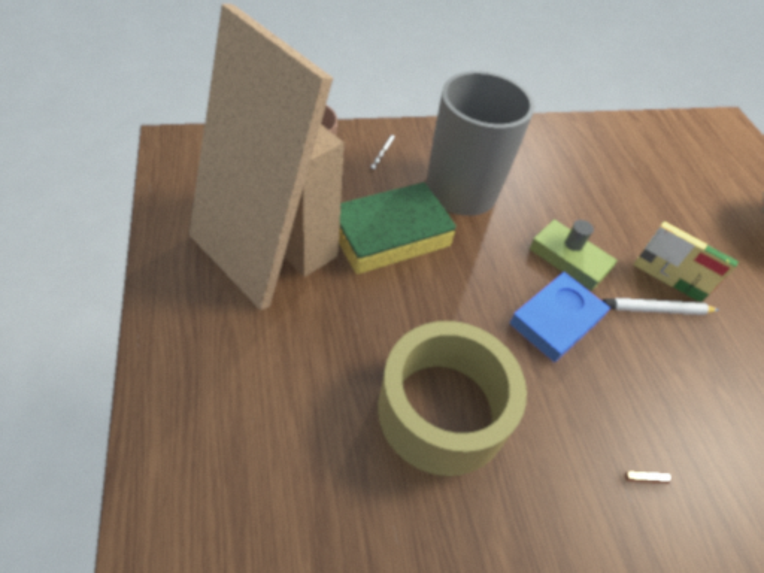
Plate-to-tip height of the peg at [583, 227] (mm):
24
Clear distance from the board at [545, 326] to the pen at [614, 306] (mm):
6
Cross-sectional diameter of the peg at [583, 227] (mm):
18
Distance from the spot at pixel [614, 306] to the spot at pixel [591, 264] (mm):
43
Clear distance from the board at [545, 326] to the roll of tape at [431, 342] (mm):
53
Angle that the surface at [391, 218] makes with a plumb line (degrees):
90
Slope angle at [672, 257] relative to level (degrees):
90
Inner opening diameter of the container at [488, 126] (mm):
74
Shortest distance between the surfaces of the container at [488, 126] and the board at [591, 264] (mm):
56
